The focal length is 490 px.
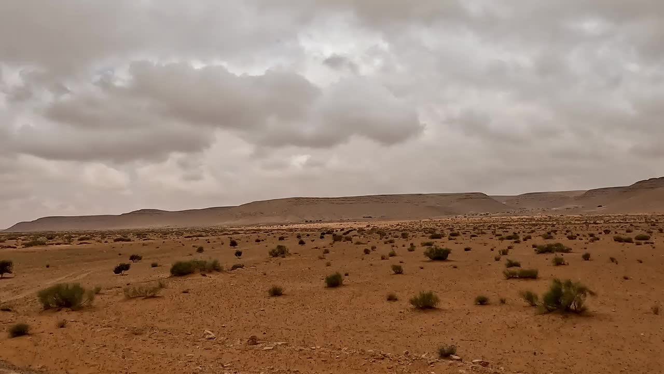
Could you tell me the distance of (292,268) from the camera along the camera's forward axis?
88.9 ft

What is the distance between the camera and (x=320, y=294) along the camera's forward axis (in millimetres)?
18891

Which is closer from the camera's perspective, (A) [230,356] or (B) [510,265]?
(A) [230,356]

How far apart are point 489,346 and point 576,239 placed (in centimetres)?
3135

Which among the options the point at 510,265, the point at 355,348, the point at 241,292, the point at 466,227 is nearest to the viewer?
the point at 355,348

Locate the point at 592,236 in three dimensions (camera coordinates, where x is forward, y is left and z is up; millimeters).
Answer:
(41344, -21760, -4144)

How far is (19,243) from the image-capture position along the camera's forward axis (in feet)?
193

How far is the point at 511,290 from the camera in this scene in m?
18.4

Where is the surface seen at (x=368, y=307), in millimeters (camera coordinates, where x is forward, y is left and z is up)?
(16469, -1218, -4001)

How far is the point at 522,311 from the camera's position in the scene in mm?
14844

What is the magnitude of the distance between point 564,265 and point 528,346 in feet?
44.8

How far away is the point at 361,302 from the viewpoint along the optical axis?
1723cm

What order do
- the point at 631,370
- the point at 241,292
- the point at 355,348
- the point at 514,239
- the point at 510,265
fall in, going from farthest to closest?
the point at 514,239 > the point at 510,265 > the point at 241,292 > the point at 355,348 > the point at 631,370

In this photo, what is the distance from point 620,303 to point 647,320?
2.18m

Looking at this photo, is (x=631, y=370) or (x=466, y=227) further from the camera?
(x=466, y=227)

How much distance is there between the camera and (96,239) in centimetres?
6944

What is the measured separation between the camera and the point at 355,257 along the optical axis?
31.8 metres

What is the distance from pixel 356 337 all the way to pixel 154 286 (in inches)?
401

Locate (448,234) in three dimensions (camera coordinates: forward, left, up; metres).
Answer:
(54.16, -12.76, -5.14)

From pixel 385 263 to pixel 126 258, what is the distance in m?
21.8

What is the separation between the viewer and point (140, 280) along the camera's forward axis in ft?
79.5

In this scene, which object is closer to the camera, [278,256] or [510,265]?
[510,265]

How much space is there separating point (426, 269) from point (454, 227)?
168ft
